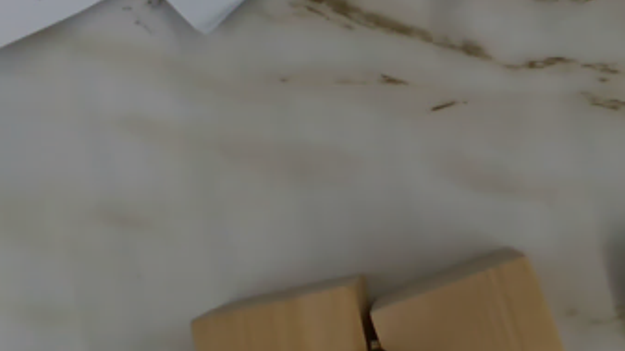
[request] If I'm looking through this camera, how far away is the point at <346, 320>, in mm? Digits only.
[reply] 292
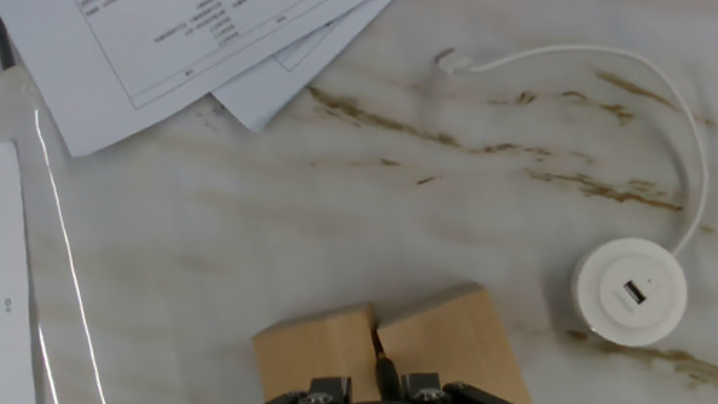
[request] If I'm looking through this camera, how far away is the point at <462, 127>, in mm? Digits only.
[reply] 381
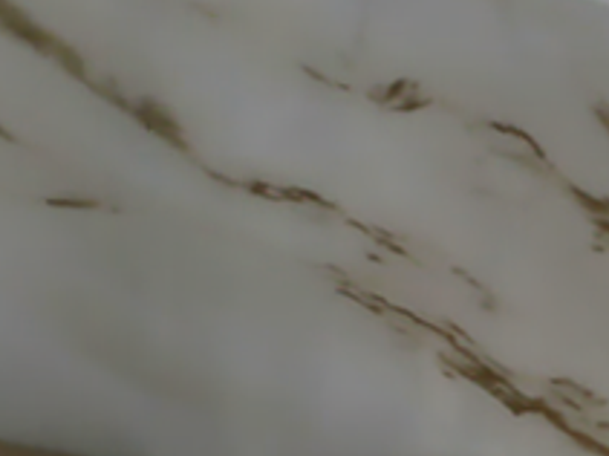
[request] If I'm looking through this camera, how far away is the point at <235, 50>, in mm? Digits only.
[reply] 286
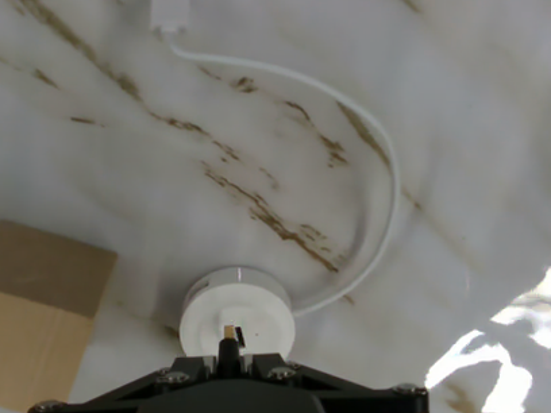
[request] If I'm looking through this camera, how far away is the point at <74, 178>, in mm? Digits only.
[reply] 291
